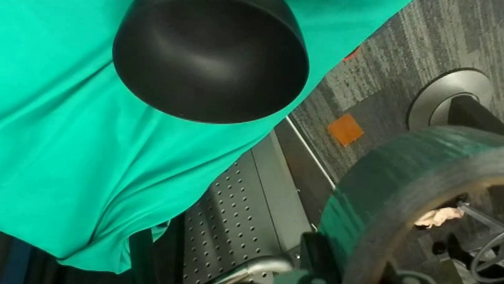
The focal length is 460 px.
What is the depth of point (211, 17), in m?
0.41
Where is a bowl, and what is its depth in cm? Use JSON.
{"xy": [213, 58], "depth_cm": 43.9}
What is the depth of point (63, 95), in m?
0.45
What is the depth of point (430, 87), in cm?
173.3
